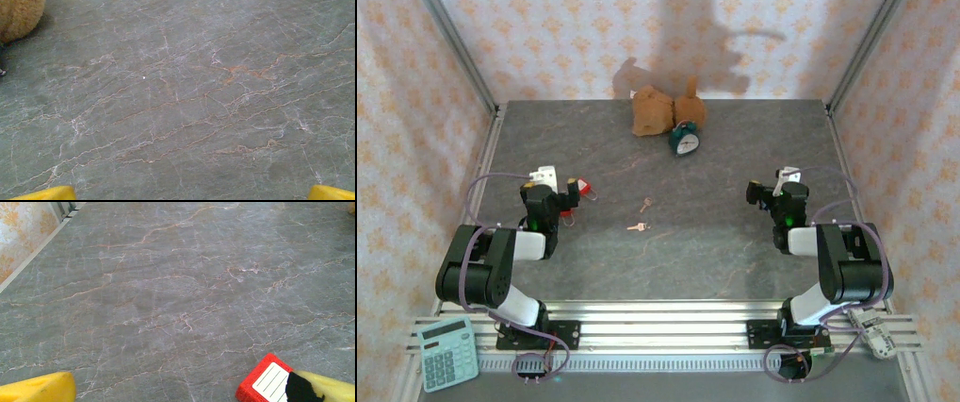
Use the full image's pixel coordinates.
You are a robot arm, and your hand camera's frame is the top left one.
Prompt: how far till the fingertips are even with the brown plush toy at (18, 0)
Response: 21.8 centimetres

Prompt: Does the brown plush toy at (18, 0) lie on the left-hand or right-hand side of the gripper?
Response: Left

